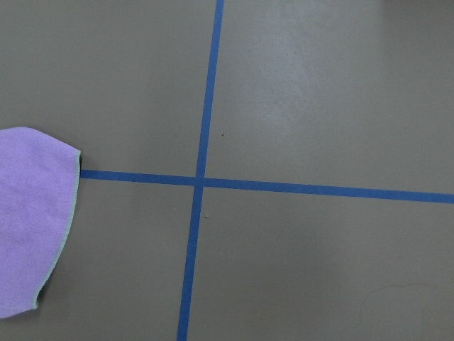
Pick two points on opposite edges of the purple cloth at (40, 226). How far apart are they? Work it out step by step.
Physical size: about 16.7 cm
Edge pixels: (40, 132), (40, 290)
Size in pixels = 290 - 132 = 158 px
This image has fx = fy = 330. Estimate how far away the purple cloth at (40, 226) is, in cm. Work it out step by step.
Distance = focal length * physical size / size in pixels = 330 * 16.7 / 158 = 34.9 cm
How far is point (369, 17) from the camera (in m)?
0.41
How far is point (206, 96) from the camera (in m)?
0.39
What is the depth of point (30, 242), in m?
0.34
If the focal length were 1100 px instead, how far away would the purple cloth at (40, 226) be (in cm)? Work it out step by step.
Distance = focal length * physical size / size in pixels = 1100 * 16.7 / 158 = 116.3 cm
